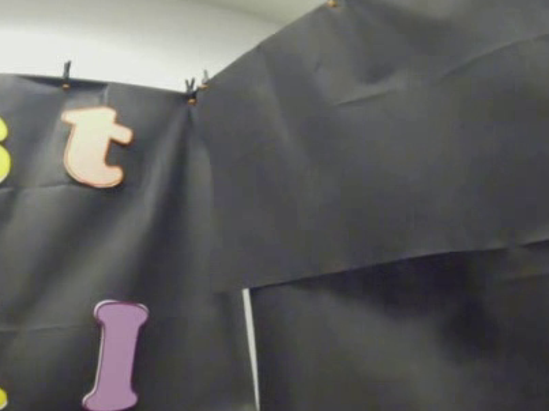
How much distance separates the camera from pixel (x=187, y=143)? Report lengths in millimetres. Digits only.
Answer: 1295
Say whether pixel (x=427, y=161) is located less than 330 mm from the camera that shot this.
Answer: no
Answer this for the image: pixel (x=239, y=404) closer to the camera than pixel (x=41, y=389)?
Answer: no
For this image, determine the depth of pixel (x=312, y=196). Report lengths in millimetres. Digits only.
Answer: 923
Need the closer of pixel (x=184, y=225) and pixel (x=116, y=29) to the camera.
Answer: pixel (x=184, y=225)
